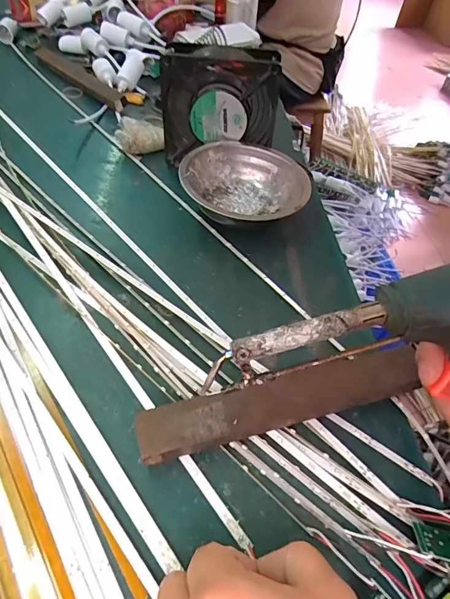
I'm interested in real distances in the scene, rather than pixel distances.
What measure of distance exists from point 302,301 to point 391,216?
1485 millimetres

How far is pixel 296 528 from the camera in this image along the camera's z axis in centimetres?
23.3

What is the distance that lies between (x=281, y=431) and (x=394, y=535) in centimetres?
8.4

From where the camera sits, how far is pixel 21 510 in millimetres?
224

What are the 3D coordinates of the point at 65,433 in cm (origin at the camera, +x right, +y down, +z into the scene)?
(-10.1, 8.6, 25.7)

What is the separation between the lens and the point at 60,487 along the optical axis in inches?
9.26

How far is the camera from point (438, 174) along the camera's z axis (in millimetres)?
1800

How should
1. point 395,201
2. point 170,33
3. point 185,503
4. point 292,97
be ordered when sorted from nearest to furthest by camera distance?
1. point 185,503
2. point 170,33
3. point 292,97
4. point 395,201

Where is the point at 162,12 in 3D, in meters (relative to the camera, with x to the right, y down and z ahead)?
(-0.106, -0.483, 0.677)

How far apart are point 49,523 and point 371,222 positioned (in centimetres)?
101.1

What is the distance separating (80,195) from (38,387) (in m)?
0.231

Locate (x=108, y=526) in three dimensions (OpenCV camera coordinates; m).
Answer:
(-0.065, 0.126, 0.224)

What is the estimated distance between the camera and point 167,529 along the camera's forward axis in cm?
22.8

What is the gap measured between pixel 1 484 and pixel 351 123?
236.6cm

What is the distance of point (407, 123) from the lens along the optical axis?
2227 millimetres

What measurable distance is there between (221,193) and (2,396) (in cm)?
28.6

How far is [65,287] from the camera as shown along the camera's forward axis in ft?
1.105

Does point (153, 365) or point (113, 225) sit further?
point (113, 225)

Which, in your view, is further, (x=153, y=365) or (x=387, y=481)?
(x=153, y=365)

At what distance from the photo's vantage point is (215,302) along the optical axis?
34.0 cm

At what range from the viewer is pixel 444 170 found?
1.781 meters

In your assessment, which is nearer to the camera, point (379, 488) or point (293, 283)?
point (379, 488)

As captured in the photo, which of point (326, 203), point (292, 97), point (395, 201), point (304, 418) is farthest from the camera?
point (395, 201)
